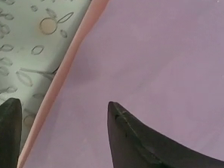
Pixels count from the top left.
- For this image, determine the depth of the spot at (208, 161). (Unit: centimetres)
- around 7.9 cm
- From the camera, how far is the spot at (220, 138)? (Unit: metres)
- around 0.241 m
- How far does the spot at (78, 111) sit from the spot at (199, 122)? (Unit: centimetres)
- around 9.5 cm
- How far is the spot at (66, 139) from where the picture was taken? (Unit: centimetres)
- around 18.0 cm
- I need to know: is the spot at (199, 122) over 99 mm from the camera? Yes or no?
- yes
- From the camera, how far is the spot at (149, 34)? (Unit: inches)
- around 7.0 in
